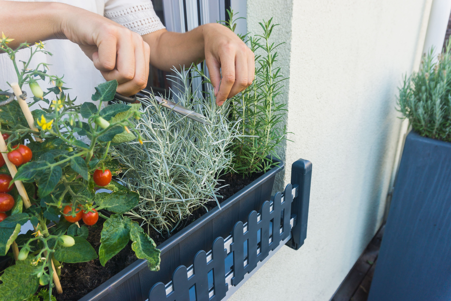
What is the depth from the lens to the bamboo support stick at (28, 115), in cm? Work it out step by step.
Edge pixels: (13, 82), (40, 141)
Actual size across the view ≈ 6.6 cm
Size in pixels = √((40 - 13)² + (141 - 82)²) = 65 px
Focal length ≈ 260 px
Distance from the camera = focal length × actual size / size in pixels = 260 × 6.6 / 65 = 26.4 cm
